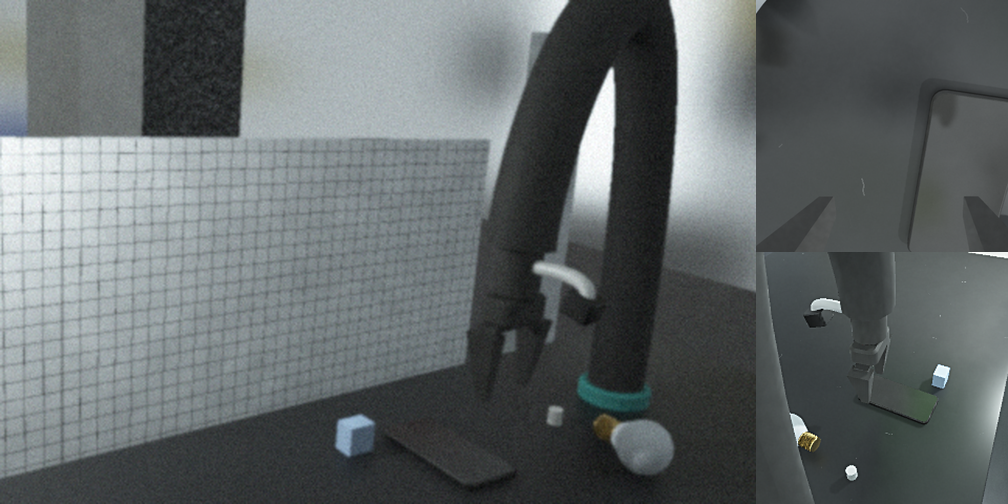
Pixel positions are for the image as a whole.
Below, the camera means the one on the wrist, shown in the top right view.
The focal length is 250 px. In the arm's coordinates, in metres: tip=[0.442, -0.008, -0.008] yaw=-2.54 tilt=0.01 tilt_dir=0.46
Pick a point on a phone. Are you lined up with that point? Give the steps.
Phone: pixel (963, 166)
Where the gripper would land: (906, 144)
Error right in the image ≈ 0.042 m
Error up in the image ≈ -0.013 m
Image right, in the arm's axes = (cos(yaw), sin(yaw)) = (cos(-2.54), sin(-2.54)) = (-0.824, -0.566)
Image up, in the arm's axes = (-sin(yaw), cos(yaw)) = (0.566, -0.824)
Move = error right · image right + error up · image up = 0.042 · (-0.824, -0.566) + (-0.013) · (0.566, -0.824) = (-0.042, -0.013) m
Target = tip + move = (0.442, -0.008) + (-0.042, -0.013) = (0.400, -0.021) m
Length of the move = √((-0.042)² + (-0.013)²) = 0.044 m
Lined up (within 0.02 m)? 0.044 ≥ 0.02, so no
